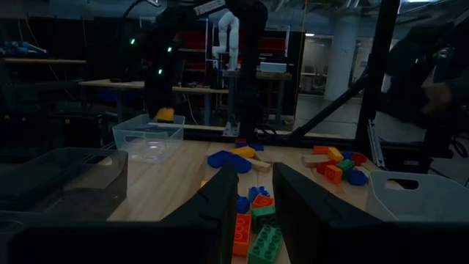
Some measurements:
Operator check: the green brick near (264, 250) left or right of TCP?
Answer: right
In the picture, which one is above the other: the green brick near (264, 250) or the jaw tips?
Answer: the jaw tips
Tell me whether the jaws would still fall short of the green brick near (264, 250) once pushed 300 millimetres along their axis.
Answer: no
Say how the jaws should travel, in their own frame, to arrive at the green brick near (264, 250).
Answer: 27 millimetres right, then 192 millimetres down, then 142 millimetres forward
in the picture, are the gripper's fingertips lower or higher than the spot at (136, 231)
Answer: higher
